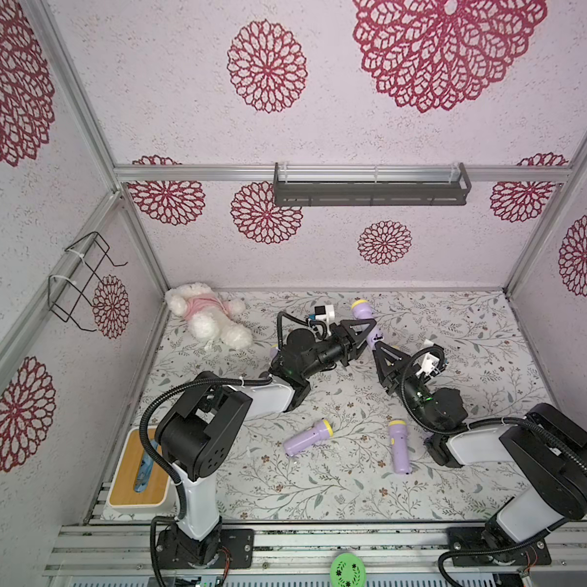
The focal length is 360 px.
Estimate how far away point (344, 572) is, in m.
0.687
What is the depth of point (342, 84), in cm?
80.3
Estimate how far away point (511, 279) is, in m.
1.231
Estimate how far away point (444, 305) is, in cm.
119.9
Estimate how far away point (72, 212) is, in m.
0.823
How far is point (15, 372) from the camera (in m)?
0.669
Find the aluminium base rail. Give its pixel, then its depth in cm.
(105, 547), 77.2 cm
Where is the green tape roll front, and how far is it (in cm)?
(346, 569), 69.2 cm
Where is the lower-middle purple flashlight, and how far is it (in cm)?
(397, 429), 88.9 cm
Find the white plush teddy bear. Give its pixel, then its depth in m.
(209, 317), 0.932 m
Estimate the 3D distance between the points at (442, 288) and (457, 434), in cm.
71.2
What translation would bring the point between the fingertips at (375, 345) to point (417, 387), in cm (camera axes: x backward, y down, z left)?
6.0, 8.2, -7.6
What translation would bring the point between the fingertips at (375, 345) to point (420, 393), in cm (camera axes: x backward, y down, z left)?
6.5, 9.4, -8.1
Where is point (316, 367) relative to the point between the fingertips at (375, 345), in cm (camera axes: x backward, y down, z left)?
3.1, 4.6, 12.9
